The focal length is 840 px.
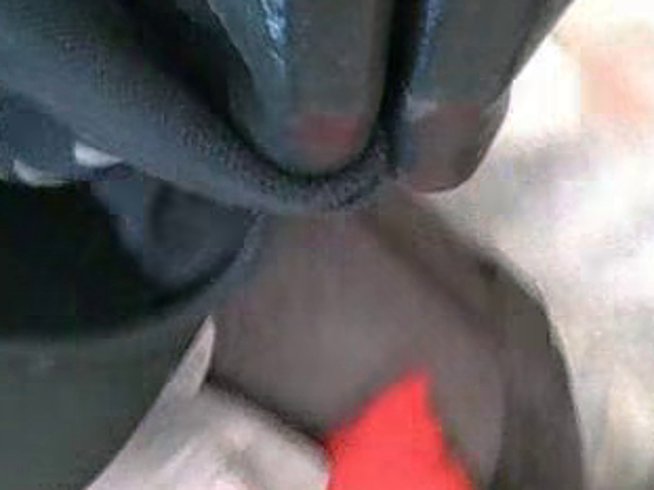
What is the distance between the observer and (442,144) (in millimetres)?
79

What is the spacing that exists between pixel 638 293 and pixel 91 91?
3.603 ft

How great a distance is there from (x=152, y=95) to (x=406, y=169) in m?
0.031

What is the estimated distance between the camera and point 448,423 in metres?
0.688

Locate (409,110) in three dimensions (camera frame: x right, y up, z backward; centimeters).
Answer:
(0.7, 1.2, -7.5)

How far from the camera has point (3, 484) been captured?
403mm

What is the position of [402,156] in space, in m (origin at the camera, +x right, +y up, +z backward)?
(0.008, 0.009, -0.083)

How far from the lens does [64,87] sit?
0.328ft

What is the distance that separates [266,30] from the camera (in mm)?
65

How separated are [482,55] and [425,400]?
24.75 inches

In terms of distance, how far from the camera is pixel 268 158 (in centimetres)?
8.9

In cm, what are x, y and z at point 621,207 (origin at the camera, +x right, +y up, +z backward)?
(35.9, 4.7, -100.8)

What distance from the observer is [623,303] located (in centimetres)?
111.8

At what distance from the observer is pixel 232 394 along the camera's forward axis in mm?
630

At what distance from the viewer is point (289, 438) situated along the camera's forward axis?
2.058ft

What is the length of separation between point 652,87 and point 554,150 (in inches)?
5.06
